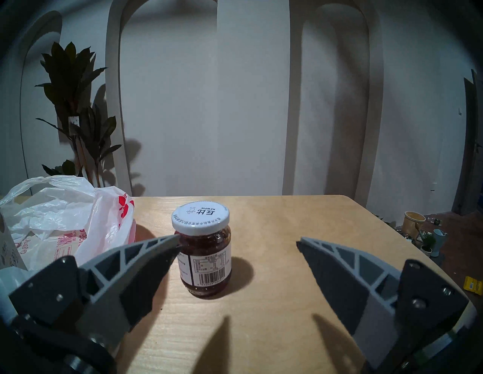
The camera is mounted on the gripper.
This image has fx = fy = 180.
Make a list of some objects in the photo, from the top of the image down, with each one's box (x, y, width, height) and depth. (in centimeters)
glass jam jar: [172, 201, 60, 96]; 16.6 cm
tan bucket: [402, 211, 24, 29]; 132.5 cm

